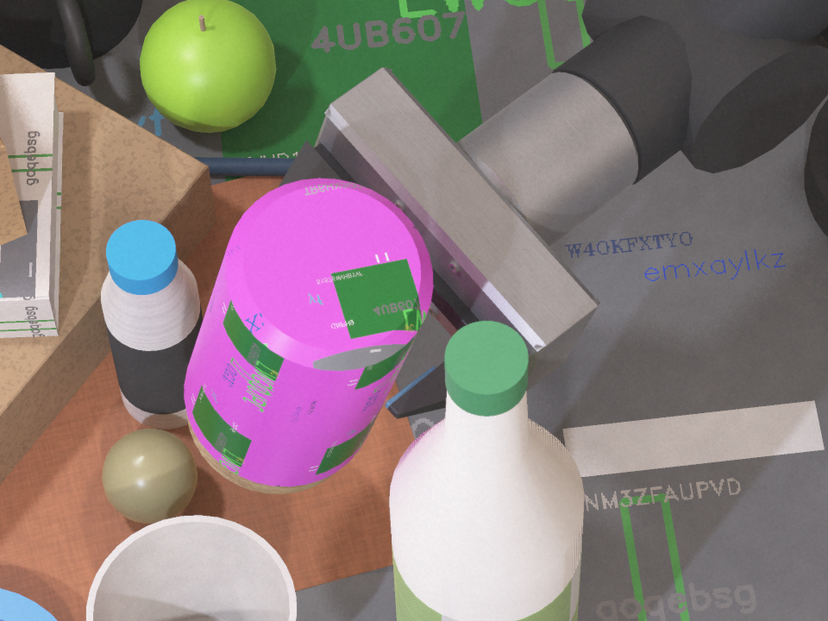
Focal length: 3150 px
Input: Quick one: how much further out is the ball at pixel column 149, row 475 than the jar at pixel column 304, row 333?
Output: 0.20 m.
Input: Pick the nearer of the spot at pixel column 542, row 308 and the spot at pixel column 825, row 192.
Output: The spot at pixel column 542, row 308.
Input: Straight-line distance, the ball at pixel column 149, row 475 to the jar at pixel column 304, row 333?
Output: 0.23 m.
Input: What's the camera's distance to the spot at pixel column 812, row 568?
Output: 1.41 m.
